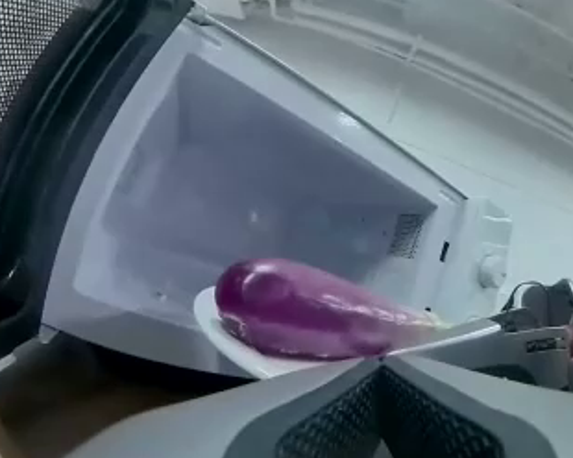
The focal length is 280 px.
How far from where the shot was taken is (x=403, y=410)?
7.9 cm

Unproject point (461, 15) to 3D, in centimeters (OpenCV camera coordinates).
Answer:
(141.3, -197.1, 176.7)

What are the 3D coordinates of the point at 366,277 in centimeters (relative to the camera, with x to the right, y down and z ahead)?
(9.8, 6.3, 34.0)

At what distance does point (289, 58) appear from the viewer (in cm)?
257.5

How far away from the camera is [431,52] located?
1.777 meters

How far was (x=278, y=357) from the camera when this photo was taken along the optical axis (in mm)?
137

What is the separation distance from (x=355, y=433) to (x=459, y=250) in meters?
0.254

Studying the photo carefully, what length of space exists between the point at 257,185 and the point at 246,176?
2.3 cm

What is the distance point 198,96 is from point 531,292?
1.020 ft

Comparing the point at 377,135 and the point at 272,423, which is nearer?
the point at 272,423

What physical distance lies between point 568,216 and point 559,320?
306.0 centimetres

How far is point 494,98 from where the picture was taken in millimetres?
1771

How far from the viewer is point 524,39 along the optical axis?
1.600 m

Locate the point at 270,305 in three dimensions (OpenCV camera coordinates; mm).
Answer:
(-8, 36, 136)

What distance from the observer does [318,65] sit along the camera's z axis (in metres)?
2.502

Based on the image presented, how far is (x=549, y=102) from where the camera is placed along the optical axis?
1.499m

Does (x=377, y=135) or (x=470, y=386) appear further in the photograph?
(x=377, y=135)

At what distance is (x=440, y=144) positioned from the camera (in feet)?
7.100

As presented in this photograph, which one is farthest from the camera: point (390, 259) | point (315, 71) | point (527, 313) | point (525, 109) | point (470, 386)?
point (315, 71)

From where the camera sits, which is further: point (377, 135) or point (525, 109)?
point (525, 109)

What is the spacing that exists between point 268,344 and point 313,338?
0.072ft

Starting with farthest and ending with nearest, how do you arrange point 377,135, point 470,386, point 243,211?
point 243,211 → point 377,135 → point 470,386

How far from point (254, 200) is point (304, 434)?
412 millimetres
